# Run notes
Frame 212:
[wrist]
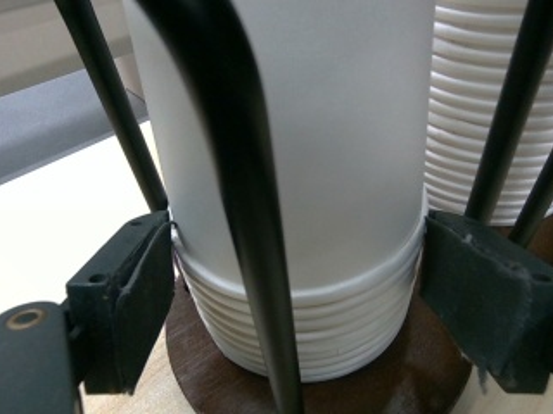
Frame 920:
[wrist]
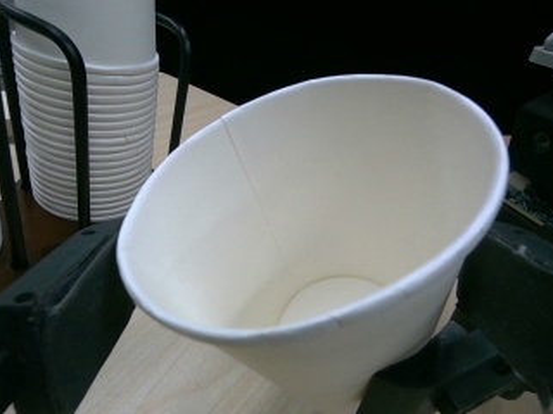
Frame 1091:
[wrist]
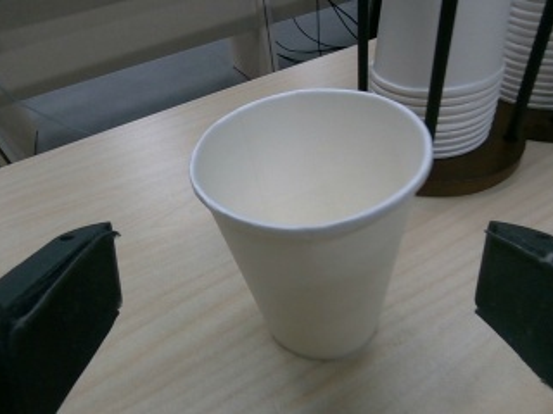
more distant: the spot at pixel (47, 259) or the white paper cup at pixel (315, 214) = The white paper cup at pixel (315, 214).
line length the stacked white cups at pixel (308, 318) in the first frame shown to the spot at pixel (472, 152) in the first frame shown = 92 millimeters.
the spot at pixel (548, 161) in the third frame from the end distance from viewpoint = 112 millimeters.
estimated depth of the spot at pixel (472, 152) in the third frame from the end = 130 millimeters.
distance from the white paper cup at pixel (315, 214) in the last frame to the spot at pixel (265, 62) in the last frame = 1613 millimeters.
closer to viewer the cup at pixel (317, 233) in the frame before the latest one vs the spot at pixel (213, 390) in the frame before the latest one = The cup at pixel (317, 233) in the frame before the latest one.
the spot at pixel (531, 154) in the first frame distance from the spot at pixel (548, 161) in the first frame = 16 millimeters.
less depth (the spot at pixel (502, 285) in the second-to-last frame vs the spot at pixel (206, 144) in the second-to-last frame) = The spot at pixel (502, 285) in the second-to-last frame.
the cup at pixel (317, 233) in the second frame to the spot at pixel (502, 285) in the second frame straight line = 53 millimeters.
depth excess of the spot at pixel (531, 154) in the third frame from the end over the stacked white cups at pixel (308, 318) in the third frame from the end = 50 millimeters.
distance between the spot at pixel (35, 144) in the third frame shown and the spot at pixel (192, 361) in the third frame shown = 1824 millimeters.
